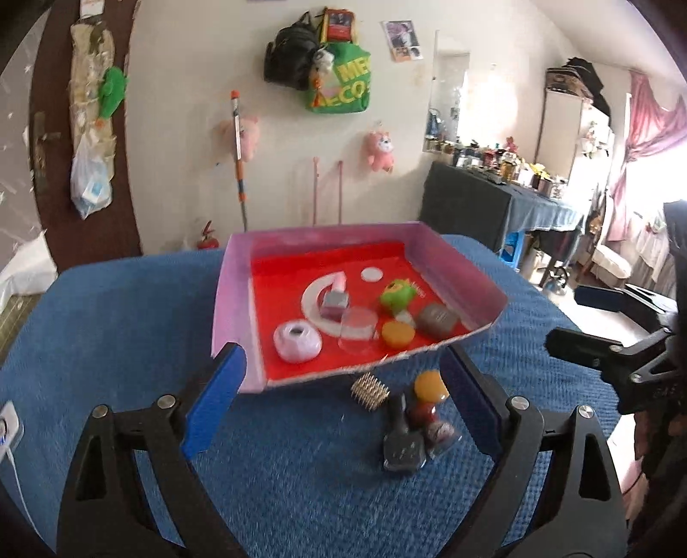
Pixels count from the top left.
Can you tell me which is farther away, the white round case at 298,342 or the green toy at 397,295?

The green toy

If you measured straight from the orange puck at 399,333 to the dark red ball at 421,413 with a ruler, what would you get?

About 0.101 m

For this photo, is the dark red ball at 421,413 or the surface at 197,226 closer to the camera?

The dark red ball at 421,413

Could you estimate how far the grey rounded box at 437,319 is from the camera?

About 0.301 m

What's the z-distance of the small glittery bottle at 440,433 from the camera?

About 0.174 m

